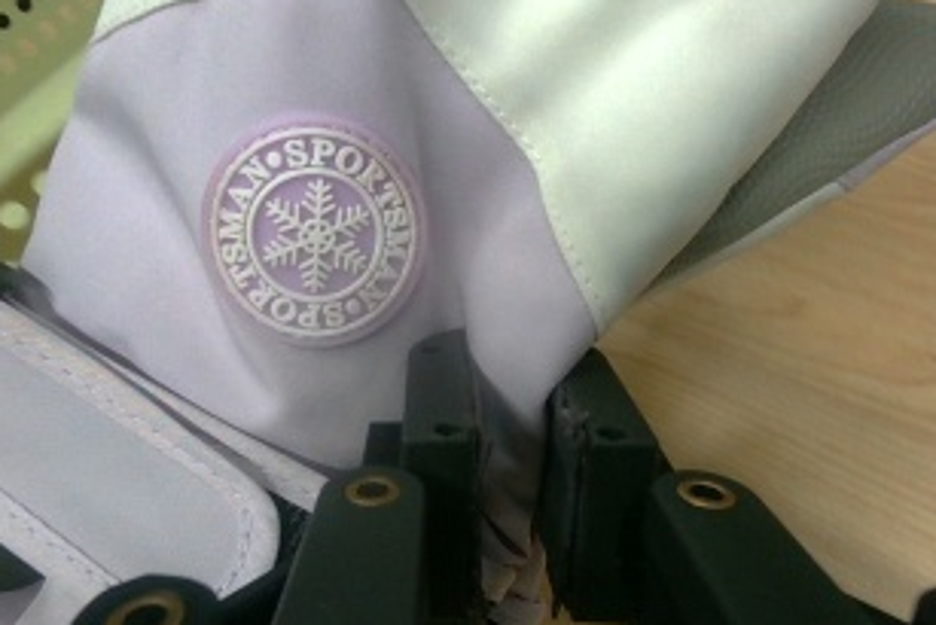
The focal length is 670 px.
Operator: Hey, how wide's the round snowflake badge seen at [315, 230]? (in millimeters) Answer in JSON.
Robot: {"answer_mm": 28}
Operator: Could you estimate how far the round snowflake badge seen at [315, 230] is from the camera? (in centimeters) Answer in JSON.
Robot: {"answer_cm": 8.8}
